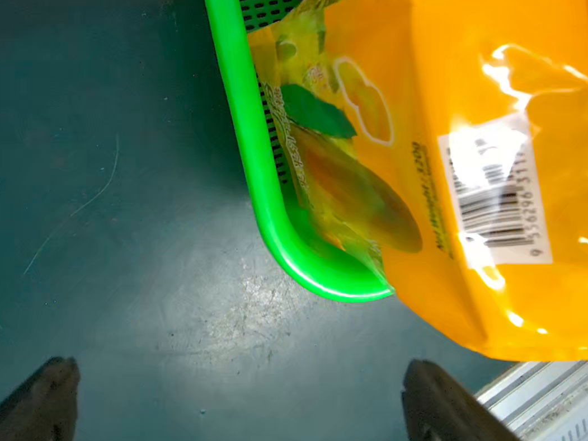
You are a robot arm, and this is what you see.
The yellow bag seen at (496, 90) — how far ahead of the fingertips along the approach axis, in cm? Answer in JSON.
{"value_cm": 3.6}
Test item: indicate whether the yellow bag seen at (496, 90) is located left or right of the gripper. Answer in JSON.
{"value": "right"}
